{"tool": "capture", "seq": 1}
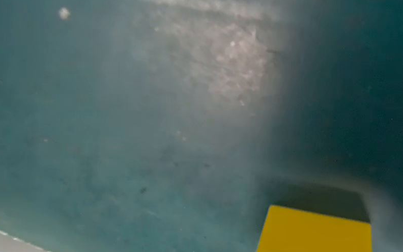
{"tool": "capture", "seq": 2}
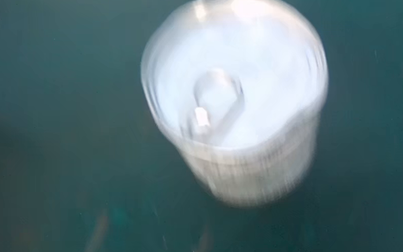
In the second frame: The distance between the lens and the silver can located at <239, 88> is 15.0 centimetres.
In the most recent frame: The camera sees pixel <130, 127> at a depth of 22.2 centimetres.
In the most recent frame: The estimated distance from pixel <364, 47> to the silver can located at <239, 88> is 11.7 centimetres.
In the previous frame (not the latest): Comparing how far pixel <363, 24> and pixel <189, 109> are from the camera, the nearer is pixel <363, 24>.
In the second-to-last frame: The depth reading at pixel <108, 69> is 10.4 centimetres.
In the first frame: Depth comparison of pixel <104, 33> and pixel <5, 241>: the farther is pixel <5, 241>.
